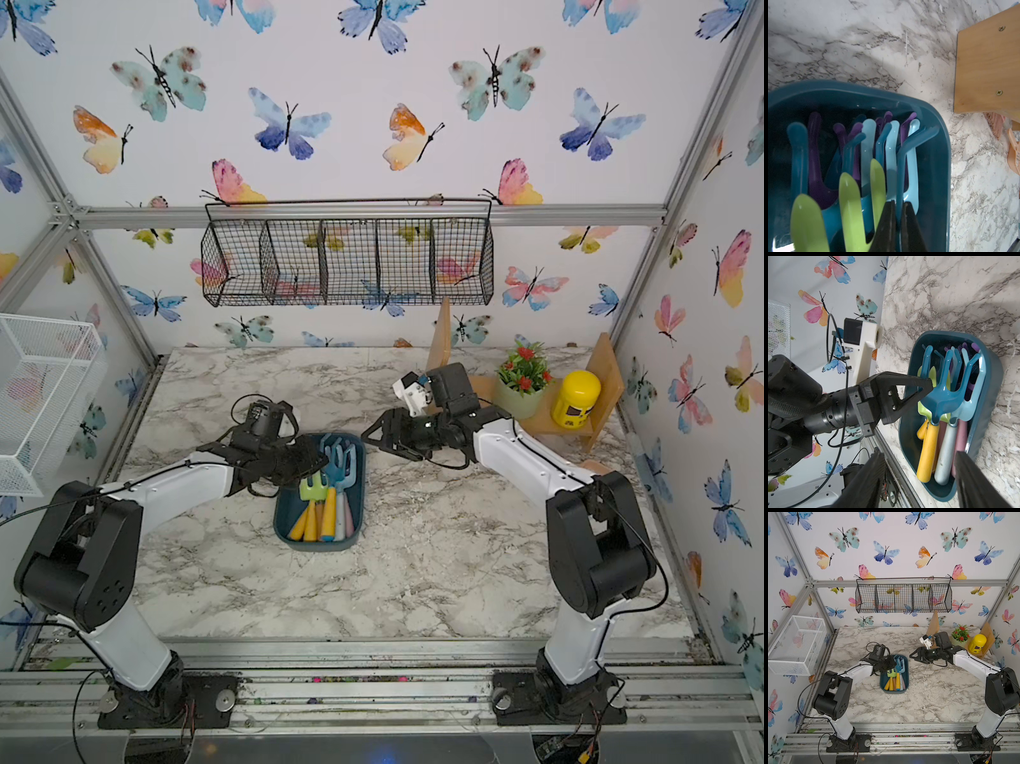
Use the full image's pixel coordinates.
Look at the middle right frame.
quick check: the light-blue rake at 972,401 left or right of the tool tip Right
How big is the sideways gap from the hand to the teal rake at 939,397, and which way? 3.4 centimeters right
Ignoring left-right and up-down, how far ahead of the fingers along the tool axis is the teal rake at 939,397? 11.0 centimeters
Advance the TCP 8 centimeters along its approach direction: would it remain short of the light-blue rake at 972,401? Yes
